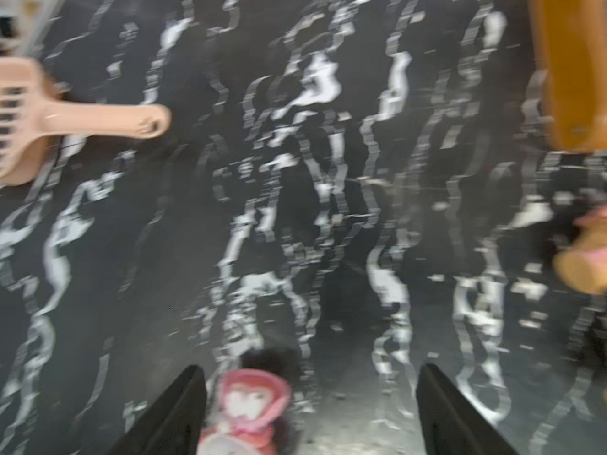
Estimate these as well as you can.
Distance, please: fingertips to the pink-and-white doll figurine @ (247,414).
I'd put it at 7.6 cm.
